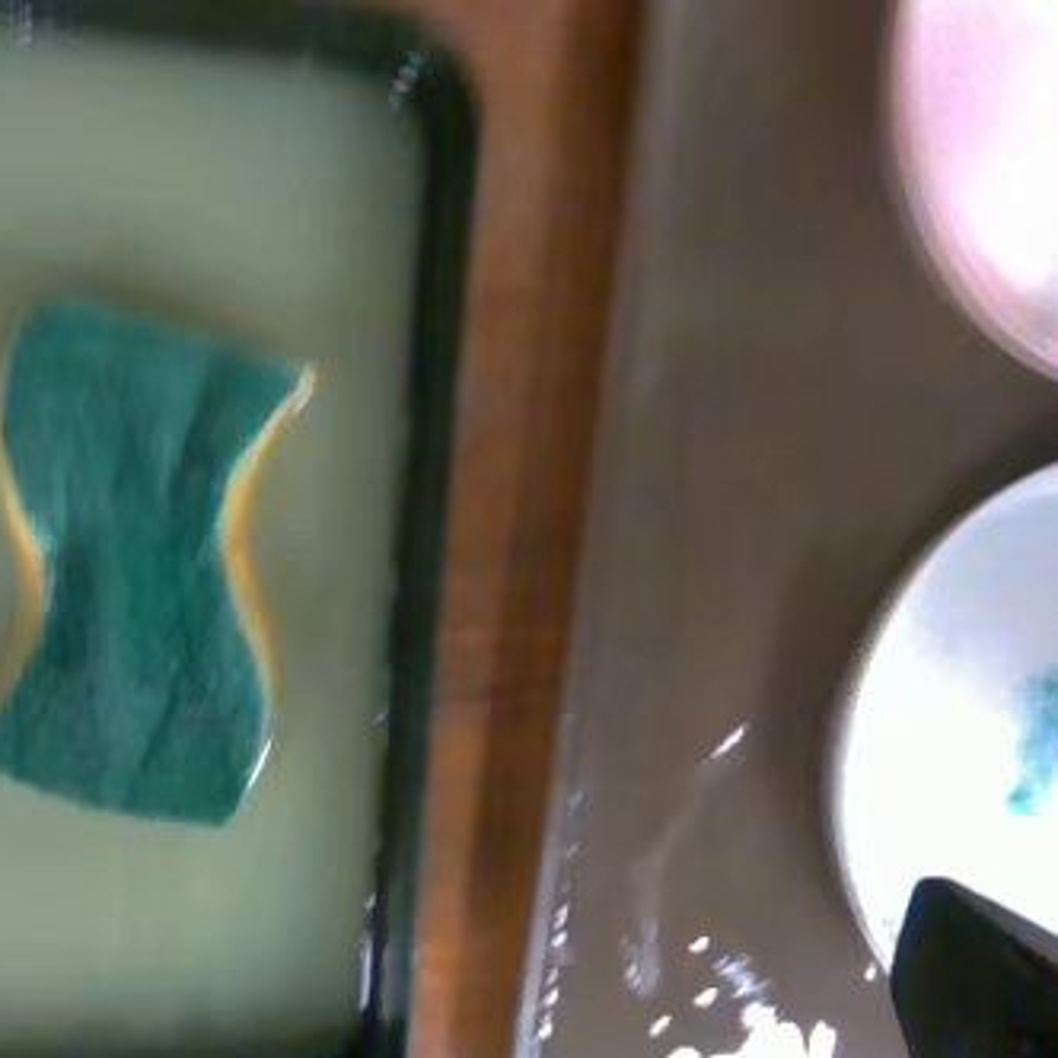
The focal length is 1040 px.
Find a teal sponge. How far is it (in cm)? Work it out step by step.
Location: (138, 556)
Edge pixels: (101, 807), (162, 320)
Apparent size = √((162 - 101)² + (807 - 320)²) = 491 px
True size ≈ 11.8 cm
Depth = focal length · true size / apparent size = 1040 · 11.8 / 491 = 25.0 cm
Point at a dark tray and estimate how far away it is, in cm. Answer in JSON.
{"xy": [709, 638], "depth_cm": 30.5}
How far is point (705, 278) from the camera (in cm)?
29.6
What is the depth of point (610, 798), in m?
0.303
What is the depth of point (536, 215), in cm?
28.5
